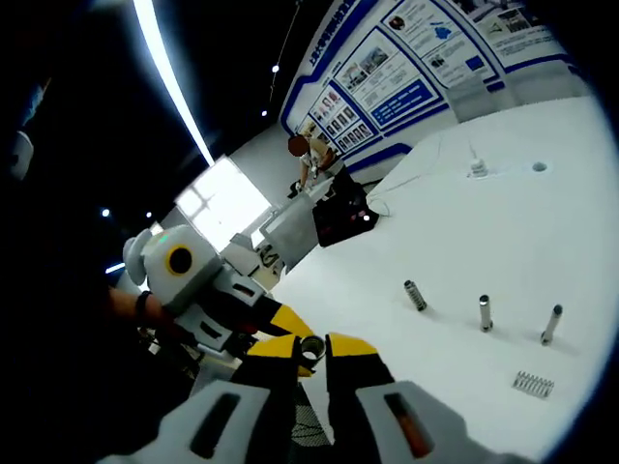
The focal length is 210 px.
- camera depth of the spot at pixel (x=374, y=330) (mm): 285
- depth to the spot at pixel (x=338, y=312) (mm): 379
- nearest pick (the spot at pixel (x=240, y=284), the spot at pixel (x=444, y=101)): spot at pixel (x=240, y=284)
- the spot at pixel (x=386, y=182)–the spot at pixel (x=338, y=312) distance (mm): 621
- 3D dist the spot at pixel (x=444, y=101) to the spot at pixel (x=240, y=284) (mm): 2409
